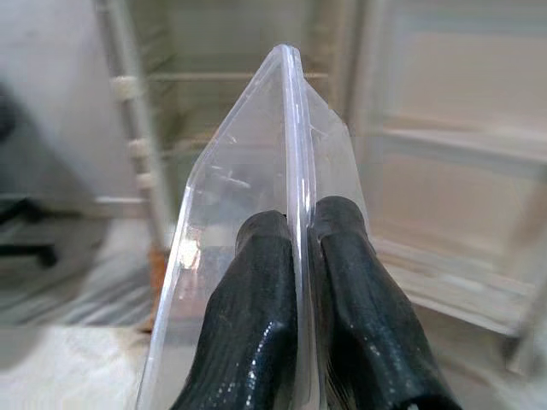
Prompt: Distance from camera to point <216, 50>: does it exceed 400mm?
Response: Yes.

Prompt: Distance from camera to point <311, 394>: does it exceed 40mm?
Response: Yes.

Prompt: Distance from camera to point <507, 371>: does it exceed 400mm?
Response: Yes.

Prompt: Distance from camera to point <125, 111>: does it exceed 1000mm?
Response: No.

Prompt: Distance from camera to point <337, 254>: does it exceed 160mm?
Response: No.

